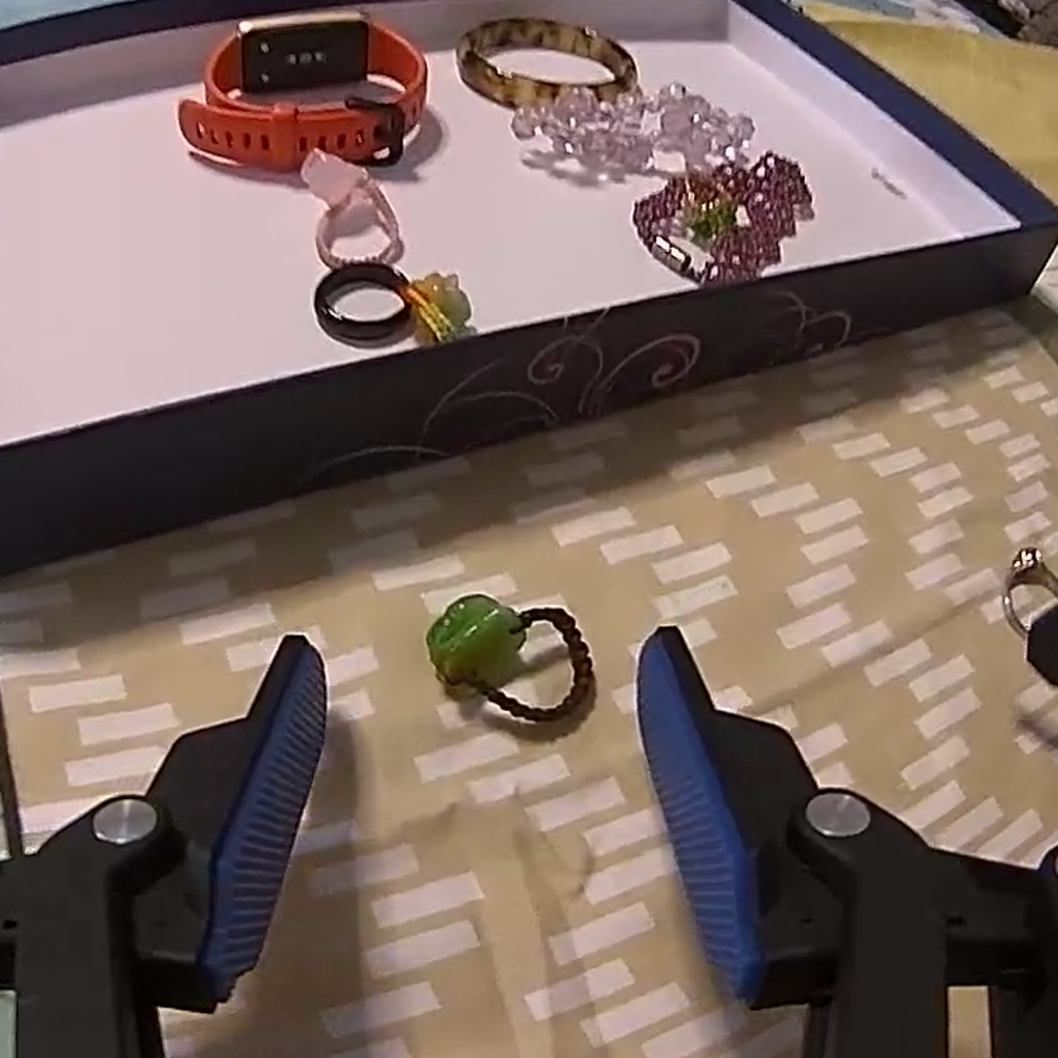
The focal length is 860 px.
### What does the green pendant seen at (475, 641) measure across? I need it in m.
Roughly 0.015 m.

